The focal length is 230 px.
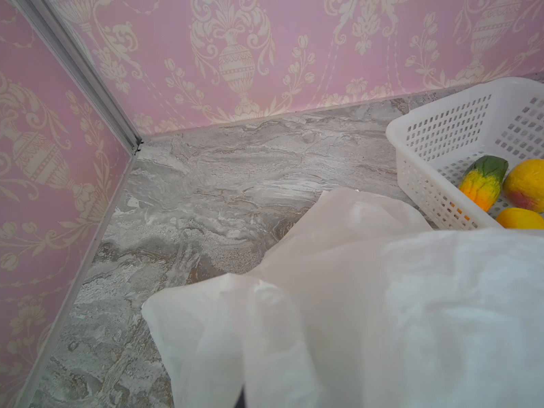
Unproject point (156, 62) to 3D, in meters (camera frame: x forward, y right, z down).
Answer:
(0.508, -0.255, -0.293)

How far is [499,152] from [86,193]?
2.645ft

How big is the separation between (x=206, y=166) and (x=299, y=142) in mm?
212

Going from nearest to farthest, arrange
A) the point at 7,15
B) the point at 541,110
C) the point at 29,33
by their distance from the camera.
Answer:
the point at 541,110
the point at 7,15
the point at 29,33

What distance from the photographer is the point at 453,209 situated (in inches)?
10.85

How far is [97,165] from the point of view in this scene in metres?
0.531

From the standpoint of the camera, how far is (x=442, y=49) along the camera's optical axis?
0.509m

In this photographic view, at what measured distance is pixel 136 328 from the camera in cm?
32.9

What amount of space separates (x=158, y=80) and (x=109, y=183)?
25.8 centimetres

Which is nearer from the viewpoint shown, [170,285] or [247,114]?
[170,285]

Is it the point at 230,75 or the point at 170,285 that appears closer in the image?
the point at 170,285

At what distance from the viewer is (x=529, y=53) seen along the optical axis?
0.525 meters

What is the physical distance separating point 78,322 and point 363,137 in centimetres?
58.4

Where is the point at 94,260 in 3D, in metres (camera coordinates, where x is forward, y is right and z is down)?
(0.405, -0.308, 0.091)

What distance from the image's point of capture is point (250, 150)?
518mm

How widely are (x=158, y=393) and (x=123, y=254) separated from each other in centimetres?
21.5

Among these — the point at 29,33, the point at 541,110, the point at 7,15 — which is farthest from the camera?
the point at 29,33

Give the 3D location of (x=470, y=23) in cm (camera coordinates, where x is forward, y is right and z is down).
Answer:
(47.4, 42.4, -35.9)

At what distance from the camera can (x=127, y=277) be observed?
0.376 metres

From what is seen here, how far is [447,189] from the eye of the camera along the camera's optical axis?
26.7cm

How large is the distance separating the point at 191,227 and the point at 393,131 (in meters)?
0.365

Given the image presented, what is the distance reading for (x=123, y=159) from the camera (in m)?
0.614
